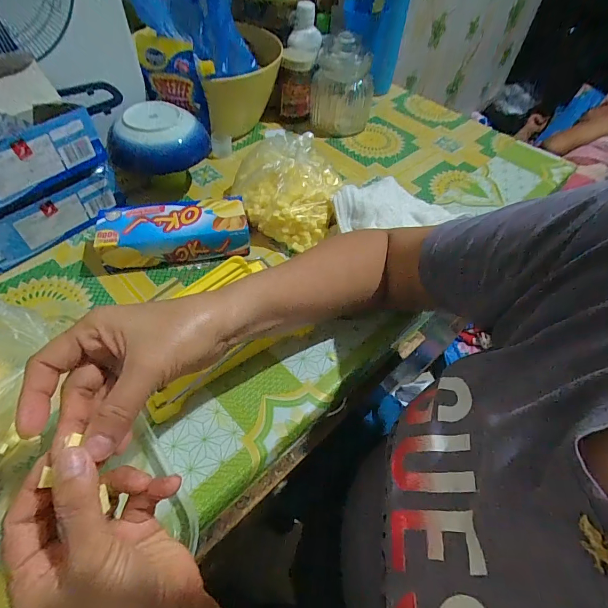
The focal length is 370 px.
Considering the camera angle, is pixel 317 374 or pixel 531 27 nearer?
pixel 317 374

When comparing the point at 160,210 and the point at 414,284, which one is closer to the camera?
the point at 414,284

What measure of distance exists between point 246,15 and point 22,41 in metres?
0.446

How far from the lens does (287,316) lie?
310 mm

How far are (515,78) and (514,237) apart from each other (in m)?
2.537

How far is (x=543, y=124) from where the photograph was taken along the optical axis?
200.7cm

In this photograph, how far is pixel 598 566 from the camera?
156 mm

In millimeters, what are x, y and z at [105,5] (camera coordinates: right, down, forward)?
(-240, -361, 441)

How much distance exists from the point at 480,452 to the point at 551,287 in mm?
112

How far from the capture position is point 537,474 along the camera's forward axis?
19.2cm

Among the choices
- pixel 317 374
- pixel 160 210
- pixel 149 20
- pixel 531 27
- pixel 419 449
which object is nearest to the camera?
pixel 419 449

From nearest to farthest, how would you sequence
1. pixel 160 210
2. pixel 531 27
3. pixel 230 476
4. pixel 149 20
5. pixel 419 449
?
1. pixel 419 449
2. pixel 230 476
3. pixel 160 210
4. pixel 149 20
5. pixel 531 27

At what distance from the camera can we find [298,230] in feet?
1.546

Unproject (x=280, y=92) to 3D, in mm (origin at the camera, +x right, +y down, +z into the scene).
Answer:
(-43, -380, 656)

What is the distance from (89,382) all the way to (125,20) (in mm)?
479

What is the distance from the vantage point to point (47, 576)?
0.193 metres

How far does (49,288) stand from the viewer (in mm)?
435

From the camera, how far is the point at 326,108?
676 mm

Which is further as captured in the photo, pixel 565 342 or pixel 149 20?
pixel 149 20

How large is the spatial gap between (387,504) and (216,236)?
0.332 m

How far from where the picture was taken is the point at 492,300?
27.7cm

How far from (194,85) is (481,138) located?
1.654 ft

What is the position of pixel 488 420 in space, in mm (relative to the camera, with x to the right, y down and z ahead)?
(117, 74, 233)
